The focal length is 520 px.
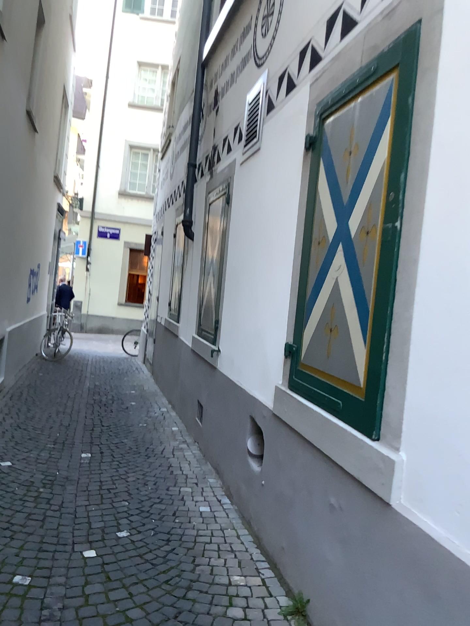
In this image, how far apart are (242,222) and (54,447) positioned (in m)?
2.42

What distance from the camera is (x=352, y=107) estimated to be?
2.33 m

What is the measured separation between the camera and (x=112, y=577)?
8.27ft

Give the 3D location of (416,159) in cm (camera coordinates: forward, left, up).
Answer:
(180, -63, 51)

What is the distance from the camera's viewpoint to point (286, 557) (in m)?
2.60

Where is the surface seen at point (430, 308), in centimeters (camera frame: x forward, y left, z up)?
(166, -63, -1)

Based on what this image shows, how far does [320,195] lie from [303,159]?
0.28 metres

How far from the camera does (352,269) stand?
2213mm

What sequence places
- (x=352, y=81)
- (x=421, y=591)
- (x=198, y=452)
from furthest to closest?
(x=198, y=452) → (x=352, y=81) → (x=421, y=591)

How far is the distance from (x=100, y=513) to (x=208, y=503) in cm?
71

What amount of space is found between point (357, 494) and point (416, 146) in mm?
1291

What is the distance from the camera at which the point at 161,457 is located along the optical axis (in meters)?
4.40

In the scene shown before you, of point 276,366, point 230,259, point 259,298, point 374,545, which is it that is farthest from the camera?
point 230,259

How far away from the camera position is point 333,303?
7.78 feet

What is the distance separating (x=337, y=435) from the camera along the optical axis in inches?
85.4

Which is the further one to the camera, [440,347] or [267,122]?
[267,122]

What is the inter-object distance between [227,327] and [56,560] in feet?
6.83

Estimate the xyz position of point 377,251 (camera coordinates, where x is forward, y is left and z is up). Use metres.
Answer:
(1.98, -0.54, 0.21)

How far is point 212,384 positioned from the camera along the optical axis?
4.47m

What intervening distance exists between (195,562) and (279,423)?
84 centimetres

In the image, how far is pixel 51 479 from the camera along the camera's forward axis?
145 inches

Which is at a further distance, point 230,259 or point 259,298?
point 230,259

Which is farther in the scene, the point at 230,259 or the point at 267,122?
the point at 230,259
